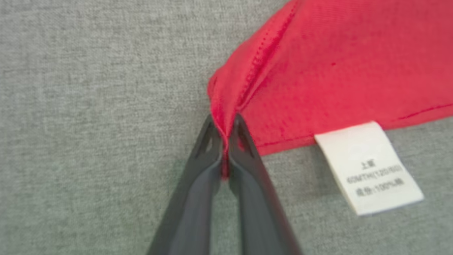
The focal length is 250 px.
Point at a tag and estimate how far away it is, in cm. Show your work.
Pixel: (370, 168)
Endpoints: (343, 129), (392, 209)
Span in the image = √((392 − 343)² + (209 − 129)²) = 94 px
Real span ≈ 3.5 cm
Distance = focal length × real span / span in the image = 250 × 3.5 / 94 = 9.3 cm
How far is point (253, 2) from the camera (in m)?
0.110
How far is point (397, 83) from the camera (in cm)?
11.3
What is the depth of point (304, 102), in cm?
10.6
